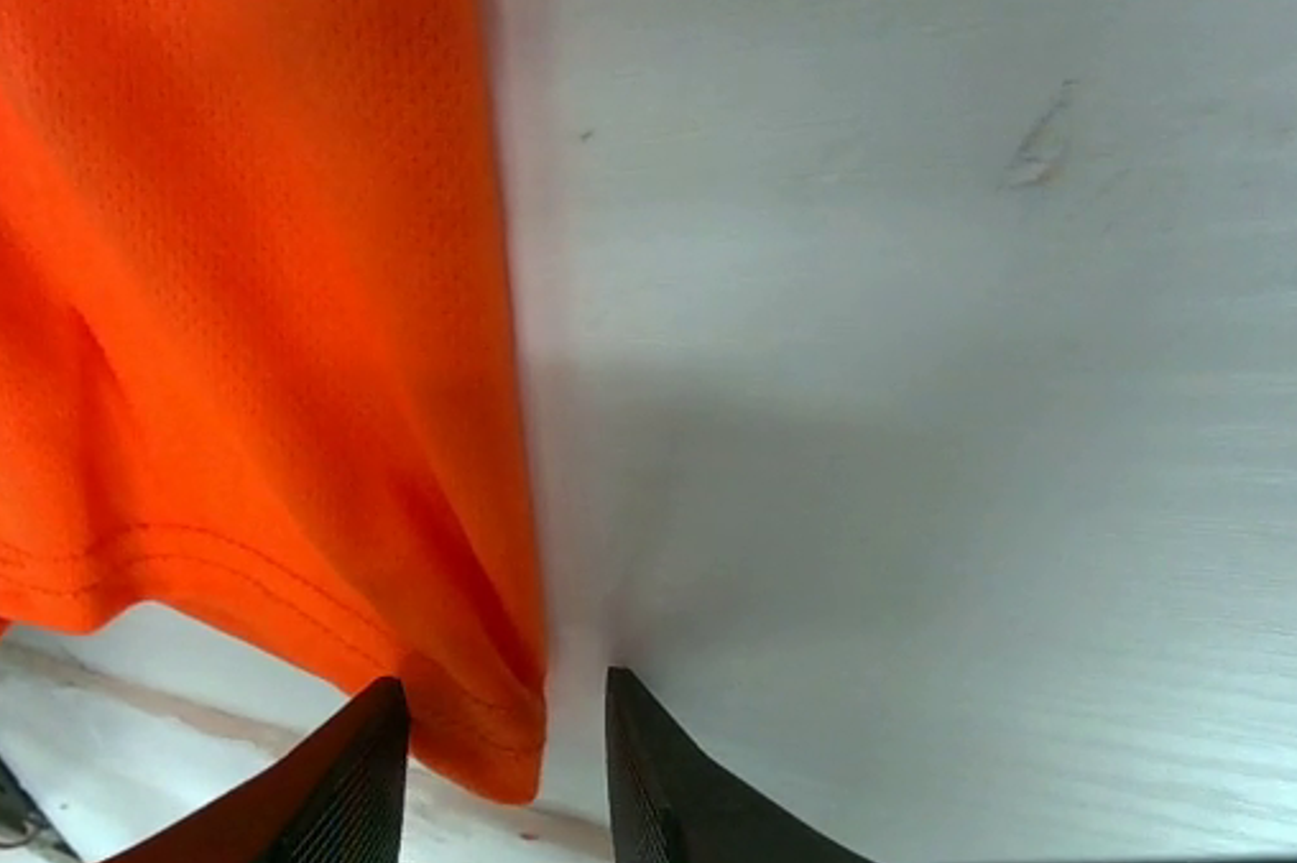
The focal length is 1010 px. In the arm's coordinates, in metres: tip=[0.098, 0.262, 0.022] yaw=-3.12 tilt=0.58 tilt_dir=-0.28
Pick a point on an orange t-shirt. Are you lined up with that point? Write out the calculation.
Orange t-shirt: pixel (116, 310)
Where the gripper would land: (507, 689)
Gap right in the picture: about -0.067 m
Gap up in the picture: about 0.045 m
Picture right, in the arm's axes = (cos(yaw), sin(yaw)) = (cos(-3.12), sin(-3.12)) = (-1.000, -0.022)
Picture up, in the arm's axes = (-sin(yaw), cos(yaw)) = (0.022, -1.000)
Move = gap right * picture right + gap up * picture up = -0.067 * (-1.000, -0.022) + 0.045 * (0.022, -1.000) = (0.068, -0.044) m
Goal = tip + move = (0.098, 0.262) + (0.068, -0.044) = (0.166, 0.218) m
Length of the move = sqrt(0.068^2 + (-0.044)^2) = 0.081 m
Lined up (within 0.02 m)? 0.081 >= 0.02, so no
